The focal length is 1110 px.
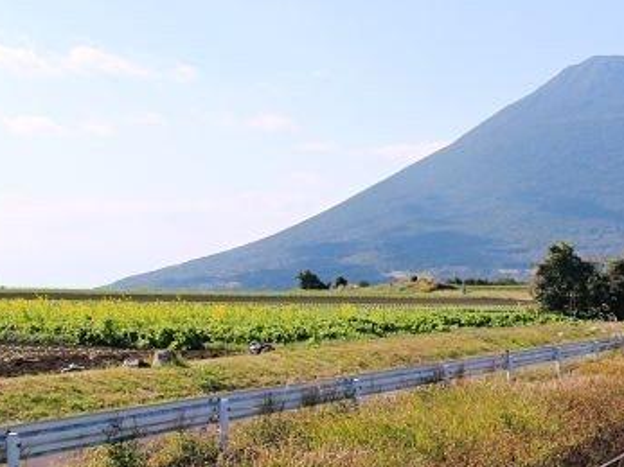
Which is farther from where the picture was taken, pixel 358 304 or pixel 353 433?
pixel 358 304

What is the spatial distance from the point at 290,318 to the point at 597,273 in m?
19.4

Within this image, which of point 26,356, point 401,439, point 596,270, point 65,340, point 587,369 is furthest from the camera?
point 596,270

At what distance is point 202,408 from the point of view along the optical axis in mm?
13600

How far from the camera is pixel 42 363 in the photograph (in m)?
27.1

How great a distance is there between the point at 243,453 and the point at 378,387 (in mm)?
4838

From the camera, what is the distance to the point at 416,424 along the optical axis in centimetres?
1444

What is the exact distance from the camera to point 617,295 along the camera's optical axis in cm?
5262

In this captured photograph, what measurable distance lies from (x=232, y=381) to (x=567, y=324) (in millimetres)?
26462

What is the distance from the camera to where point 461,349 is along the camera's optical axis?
3358 centimetres

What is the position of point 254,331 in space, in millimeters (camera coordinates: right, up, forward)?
(-1736, -3067, 35346)

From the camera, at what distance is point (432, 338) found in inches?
1446

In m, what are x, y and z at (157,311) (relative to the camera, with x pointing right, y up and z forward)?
(-5.64, -2.93, 42.82)

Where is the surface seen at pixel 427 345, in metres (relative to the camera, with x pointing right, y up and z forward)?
(3.52, -3.45, 33.94)

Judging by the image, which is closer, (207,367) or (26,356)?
(207,367)

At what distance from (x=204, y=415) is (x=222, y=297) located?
6493 cm

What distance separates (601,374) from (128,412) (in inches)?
516

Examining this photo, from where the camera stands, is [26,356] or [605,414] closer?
[605,414]

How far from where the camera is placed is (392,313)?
49.0 meters

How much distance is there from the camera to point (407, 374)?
721 inches

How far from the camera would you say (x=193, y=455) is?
12.4 meters

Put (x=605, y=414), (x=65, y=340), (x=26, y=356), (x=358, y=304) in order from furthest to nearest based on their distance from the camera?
(x=358, y=304), (x=65, y=340), (x=26, y=356), (x=605, y=414)

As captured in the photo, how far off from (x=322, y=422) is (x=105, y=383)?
26.7 ft
